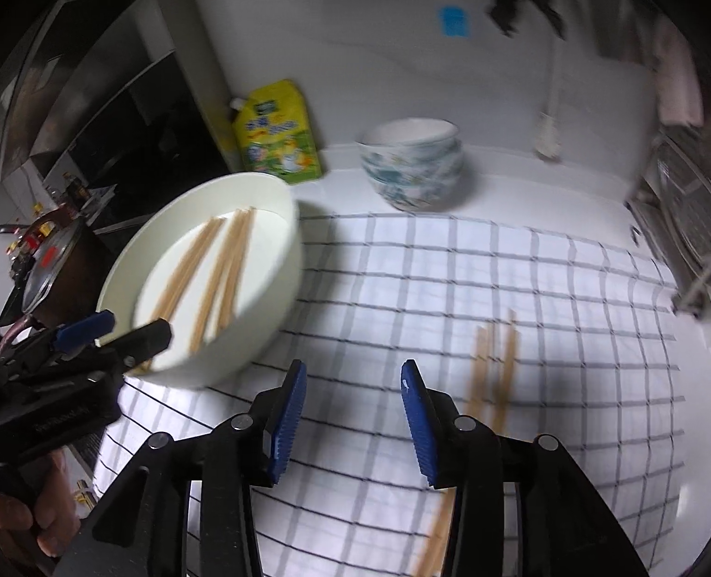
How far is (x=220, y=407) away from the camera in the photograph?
24.0 cm

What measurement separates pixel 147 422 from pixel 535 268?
468 mm

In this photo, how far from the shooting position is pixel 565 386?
193 millimetres

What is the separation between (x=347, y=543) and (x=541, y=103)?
1.760 feet

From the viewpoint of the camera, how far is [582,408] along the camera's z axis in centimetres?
17.6

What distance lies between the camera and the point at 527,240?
0.264m

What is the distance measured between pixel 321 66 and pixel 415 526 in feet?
1.732

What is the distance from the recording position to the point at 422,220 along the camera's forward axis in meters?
0.309

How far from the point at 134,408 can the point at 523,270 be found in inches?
18.85

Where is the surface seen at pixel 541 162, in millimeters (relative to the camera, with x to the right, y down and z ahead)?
(279, -195, 331)

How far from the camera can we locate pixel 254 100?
14.17 inches

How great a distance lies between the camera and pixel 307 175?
434 mm

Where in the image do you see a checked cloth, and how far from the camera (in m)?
[444,284], 0.278 m

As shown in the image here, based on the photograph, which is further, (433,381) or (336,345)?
(336,345)

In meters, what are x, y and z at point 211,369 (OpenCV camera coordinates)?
(-0.123, 0.067, 0.212)

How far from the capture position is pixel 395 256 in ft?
1.004

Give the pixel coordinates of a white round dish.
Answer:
(277, 247)

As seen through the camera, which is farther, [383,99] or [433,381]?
[383,99]
